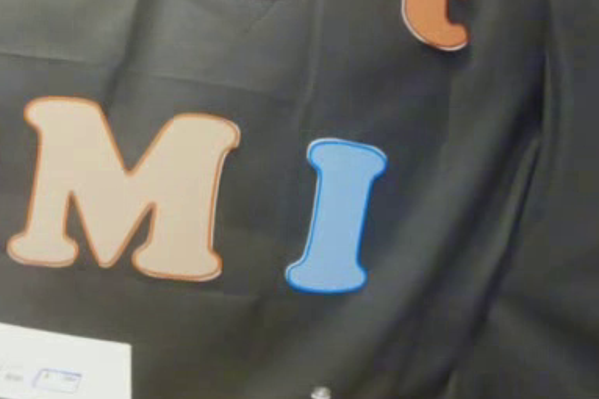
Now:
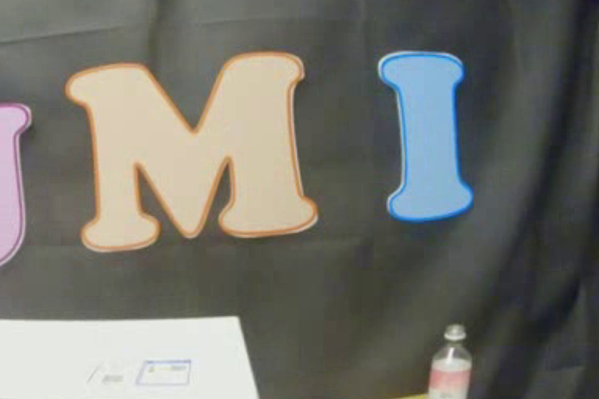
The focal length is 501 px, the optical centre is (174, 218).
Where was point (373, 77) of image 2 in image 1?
[300, 157]
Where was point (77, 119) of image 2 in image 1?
[28, 139]
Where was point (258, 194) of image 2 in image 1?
[172, 241]
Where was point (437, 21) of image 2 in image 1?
[375, 114]
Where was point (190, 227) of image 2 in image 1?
[105, 258]
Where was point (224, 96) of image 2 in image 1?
[163, 147]
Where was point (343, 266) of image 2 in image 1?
[234, 319]
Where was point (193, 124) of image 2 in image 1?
[129, 167]
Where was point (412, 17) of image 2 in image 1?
[352, 107]
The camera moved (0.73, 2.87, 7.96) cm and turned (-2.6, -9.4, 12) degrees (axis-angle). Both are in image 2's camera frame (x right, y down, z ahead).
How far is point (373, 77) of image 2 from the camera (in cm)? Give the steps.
Match in image 1: (300, 157)
Lens distortion: too large to triangulate
Estimated depth ≈ 73.2 cm
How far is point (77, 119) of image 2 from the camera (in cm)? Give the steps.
Match in image 1: (28, 139)
Lens distortion: too large to triangulate
Estimated depth ≈ 75.9 cm
